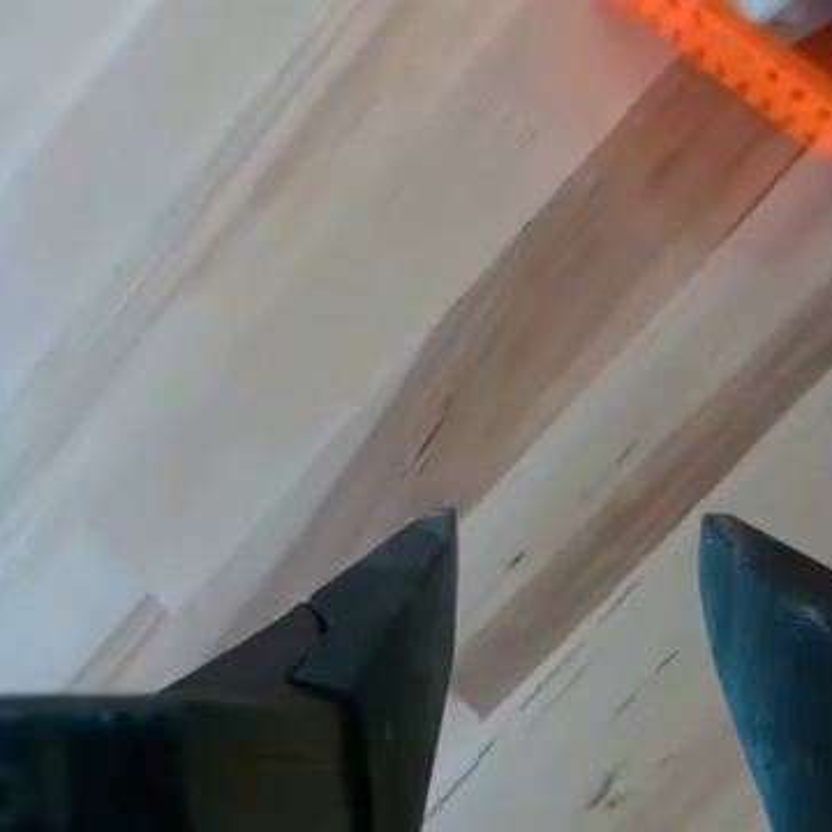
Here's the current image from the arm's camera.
how far do the fingers have to go forward to get to the orange bin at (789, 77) ~2.7 inches
Where's the orange bin relative to the claw, left or right? Right
Would you say the end effector should go up or down, in its camera view, to point directly at the orange bin? Up
